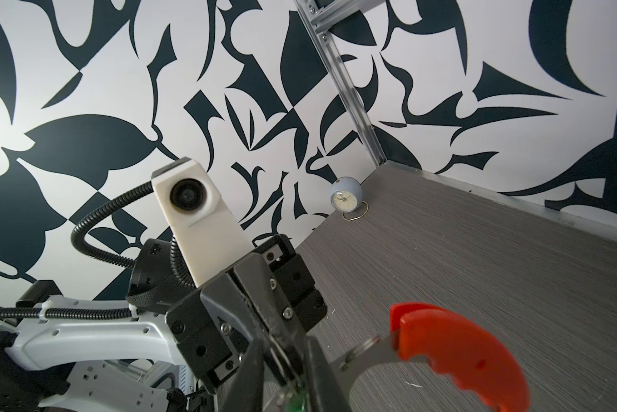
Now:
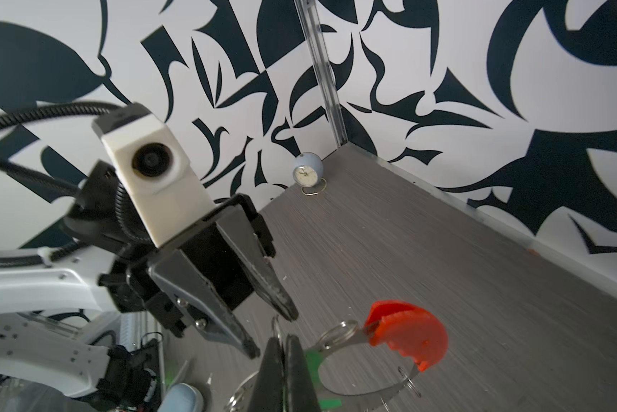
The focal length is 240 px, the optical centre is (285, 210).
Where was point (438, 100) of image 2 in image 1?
[480, 97]
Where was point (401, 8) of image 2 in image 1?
[418, 18]
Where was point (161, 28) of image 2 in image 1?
[199, 92]
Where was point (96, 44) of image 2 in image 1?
[150, 116]
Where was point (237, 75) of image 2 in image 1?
[267, 117]
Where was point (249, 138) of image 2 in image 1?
[284, 173]
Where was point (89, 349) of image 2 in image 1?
[152, 393]
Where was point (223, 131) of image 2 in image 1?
[260, 170]
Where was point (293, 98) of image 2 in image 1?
[323, 128]
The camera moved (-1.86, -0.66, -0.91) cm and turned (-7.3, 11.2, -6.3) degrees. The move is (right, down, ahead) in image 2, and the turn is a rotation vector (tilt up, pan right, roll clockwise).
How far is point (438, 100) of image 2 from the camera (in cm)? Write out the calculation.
Match in image 1: (480, 97)
Lens distortion: small, but non-square pixels can throw off triangulation
Estimated depth ≈ 44.2 cm
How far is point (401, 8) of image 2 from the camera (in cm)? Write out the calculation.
Match in image 1: (418, 18)
Lens distortion: small, but non-square pixels can throw off triangulation
Estimated depth ≈ 40.2 cm
